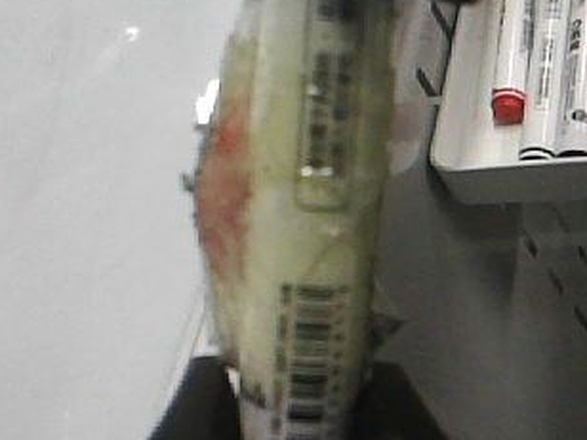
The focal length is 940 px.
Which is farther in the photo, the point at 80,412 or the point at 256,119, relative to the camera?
the point at 80,412

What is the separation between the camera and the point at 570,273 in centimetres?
53.5

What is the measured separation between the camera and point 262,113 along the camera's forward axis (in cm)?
10.0

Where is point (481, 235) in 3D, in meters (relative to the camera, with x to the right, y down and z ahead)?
(0.085, 0.007, 0.426)

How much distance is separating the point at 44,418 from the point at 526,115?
26.7 cm

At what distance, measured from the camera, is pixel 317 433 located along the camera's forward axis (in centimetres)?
10.8

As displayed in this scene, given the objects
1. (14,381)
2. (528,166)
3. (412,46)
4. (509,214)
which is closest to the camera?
(14,381)

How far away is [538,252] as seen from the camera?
492mm

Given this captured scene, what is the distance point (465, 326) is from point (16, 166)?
0.246 metres

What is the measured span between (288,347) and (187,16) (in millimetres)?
149

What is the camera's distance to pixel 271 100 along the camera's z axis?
9.9 centimetres

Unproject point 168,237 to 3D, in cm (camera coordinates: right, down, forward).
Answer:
(-2.8, 0.4, 20.9)

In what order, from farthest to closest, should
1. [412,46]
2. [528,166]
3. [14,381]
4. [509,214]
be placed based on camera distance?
[509,214] → [412,46] → [528,166] → [14,381]

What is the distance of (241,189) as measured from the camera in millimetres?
104

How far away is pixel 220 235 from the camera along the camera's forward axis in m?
0.112

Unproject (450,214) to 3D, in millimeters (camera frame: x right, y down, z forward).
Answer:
(67, -3, 401)

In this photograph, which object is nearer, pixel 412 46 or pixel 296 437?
pixel 296 437

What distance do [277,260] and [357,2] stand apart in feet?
0.095

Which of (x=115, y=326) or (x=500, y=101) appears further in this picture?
(x=500, y=101)

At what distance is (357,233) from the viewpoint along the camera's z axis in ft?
0.335

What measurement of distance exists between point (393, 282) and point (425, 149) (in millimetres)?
68

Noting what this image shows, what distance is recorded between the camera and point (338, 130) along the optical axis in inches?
3.84

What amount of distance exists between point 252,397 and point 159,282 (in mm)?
100
